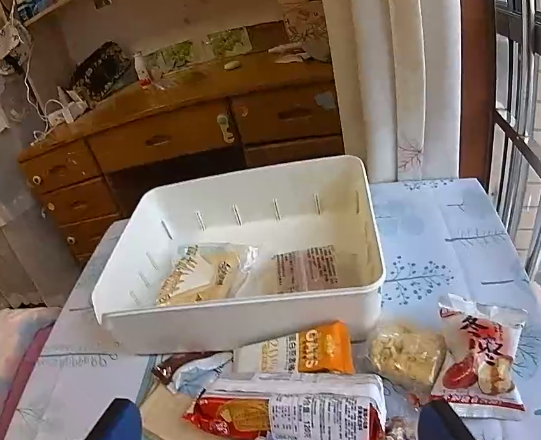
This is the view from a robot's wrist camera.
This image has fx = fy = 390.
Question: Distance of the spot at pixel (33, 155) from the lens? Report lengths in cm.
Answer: roughly 120.1 centimetres

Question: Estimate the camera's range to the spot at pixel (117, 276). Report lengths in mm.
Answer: roughly 454 millimetres

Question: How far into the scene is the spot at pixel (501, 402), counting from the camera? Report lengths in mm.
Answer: roughly 269 millimetres

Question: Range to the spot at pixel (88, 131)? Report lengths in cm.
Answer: roughly 113.0 centimetres

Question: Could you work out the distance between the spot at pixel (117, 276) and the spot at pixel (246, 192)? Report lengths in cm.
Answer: roughly 21.6 centimetres

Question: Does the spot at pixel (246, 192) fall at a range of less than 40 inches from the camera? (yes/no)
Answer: yes

